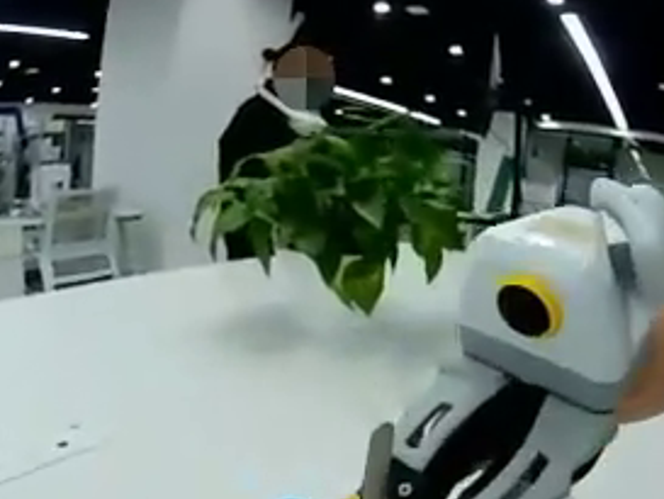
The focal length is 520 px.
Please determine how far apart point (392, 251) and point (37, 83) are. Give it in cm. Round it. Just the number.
563
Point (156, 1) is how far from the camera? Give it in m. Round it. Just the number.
3.17
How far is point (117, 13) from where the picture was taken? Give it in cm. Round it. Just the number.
344
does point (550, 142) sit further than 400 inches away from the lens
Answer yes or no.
no
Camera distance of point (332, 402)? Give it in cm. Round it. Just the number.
53
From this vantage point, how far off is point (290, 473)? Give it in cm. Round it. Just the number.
39
